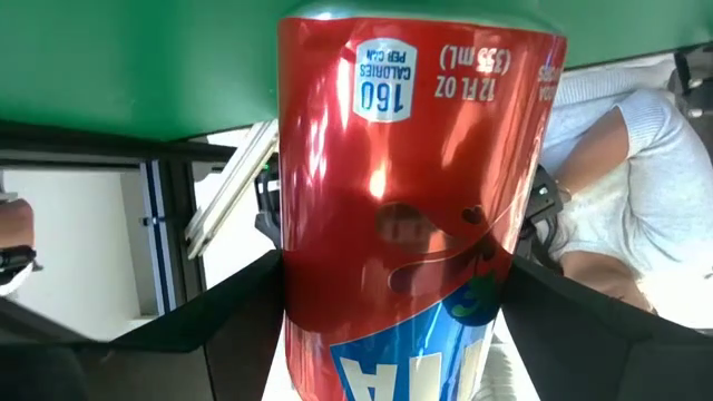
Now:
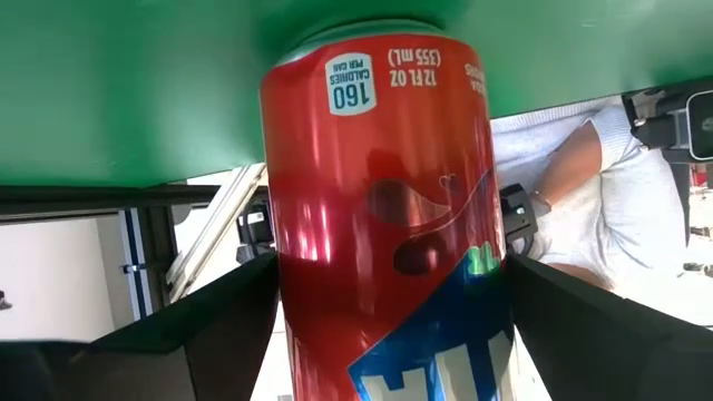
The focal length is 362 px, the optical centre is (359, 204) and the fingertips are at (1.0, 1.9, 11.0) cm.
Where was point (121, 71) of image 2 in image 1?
out of view
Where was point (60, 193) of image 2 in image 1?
[79, 135]
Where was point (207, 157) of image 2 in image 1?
[226, 112]
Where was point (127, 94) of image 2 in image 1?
out of view
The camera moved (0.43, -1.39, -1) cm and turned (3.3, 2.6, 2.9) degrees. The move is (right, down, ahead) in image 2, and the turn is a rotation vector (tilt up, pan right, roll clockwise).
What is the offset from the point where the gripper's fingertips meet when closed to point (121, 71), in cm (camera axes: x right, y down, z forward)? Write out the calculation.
In image 1: out of view, so can't triangulate
Estimated depth ~ 9.0 cm
Right of the camera = (x - centre x) * depth / focal length = (121 - 359) * 9.0 / 362 = -5.9 cm
Down from the camera = (y - centre y) * depth / focal length = (71 - 204) * 9.0 / 362 = -3.3 cm
From the fingertips = (right, down, depth) - fingertips = (-5.9, -3.3, 9.0) - (1.0, 1.9, 11.0) = (-6.9, -5.2, -2.0) cm
Would the fingertips close on that exact spot? no
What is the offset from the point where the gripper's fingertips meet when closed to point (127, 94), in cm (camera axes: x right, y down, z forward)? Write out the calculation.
In image 1: out of view, so can't triangulate
Estimated depth ~ 10.5 cm
Right of the camera = (x - centre x) * depth / focal length = (127 - 359) * 10.5 / 362 = -6.7 cm
Down from the camera = (y - centre y) * depth / focal length = (94 - 204) * 10.5 / 362 = -3.2 cm
From the fingertips = (right, down, depth) - fingertips = (-6.7, -3.2, 10.5) - (1.0, 1.9, 11.0) = (-7.7, -5.1, -0.5) cm
Would the fingertips close on that exact spot? no
